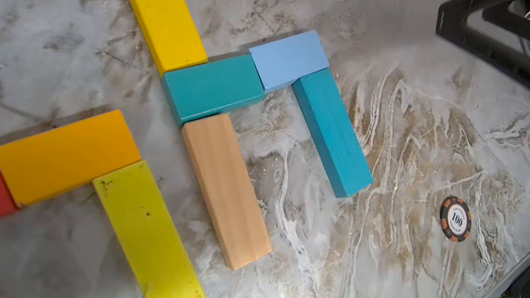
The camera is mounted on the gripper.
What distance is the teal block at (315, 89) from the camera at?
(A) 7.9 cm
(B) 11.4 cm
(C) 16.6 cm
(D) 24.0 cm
D
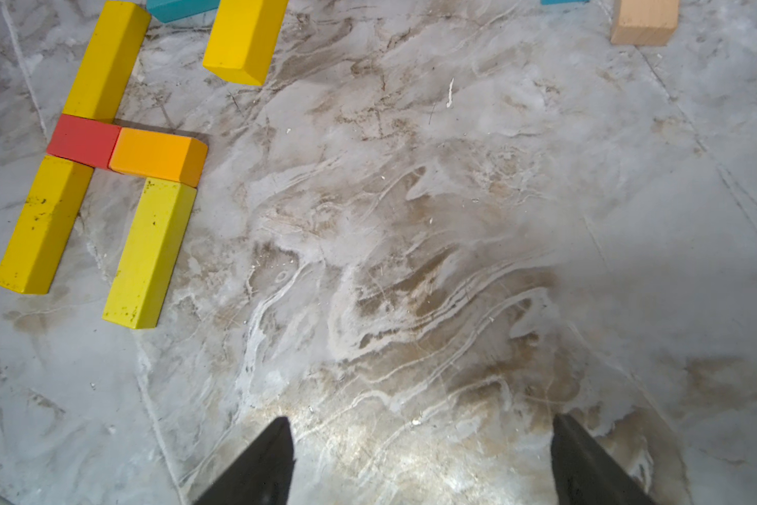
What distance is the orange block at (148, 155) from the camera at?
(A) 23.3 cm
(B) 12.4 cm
A
